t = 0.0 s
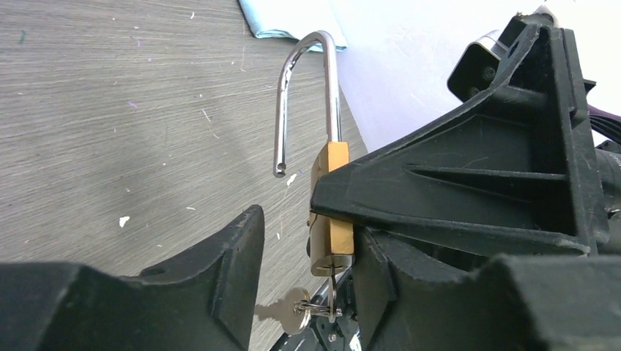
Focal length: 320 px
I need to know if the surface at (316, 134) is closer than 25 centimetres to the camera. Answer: no
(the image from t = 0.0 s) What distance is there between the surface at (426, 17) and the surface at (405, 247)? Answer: around 62.5 centimetres
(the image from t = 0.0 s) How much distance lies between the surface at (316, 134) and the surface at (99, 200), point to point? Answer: around 35.5 centimetres
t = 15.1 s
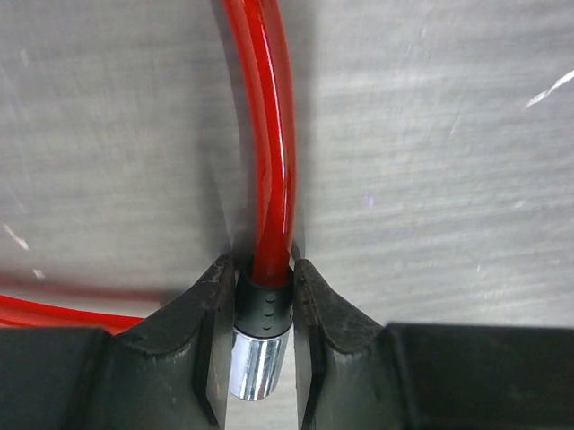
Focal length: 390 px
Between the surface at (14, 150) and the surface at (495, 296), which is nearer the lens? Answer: the surface at (14, 150)
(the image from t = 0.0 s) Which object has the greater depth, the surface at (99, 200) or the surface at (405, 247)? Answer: the surface at (99, 200)
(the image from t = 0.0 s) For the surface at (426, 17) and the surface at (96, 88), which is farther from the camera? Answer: the surface at (426, 17)
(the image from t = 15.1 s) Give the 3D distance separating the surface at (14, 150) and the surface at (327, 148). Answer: around 9.5 centimetres
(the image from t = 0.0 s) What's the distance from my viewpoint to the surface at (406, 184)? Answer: around 11.0 centimetres
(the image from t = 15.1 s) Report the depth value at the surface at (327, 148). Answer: around 12.5 centimetres
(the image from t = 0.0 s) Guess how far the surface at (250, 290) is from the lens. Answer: around 11.7 centimetres
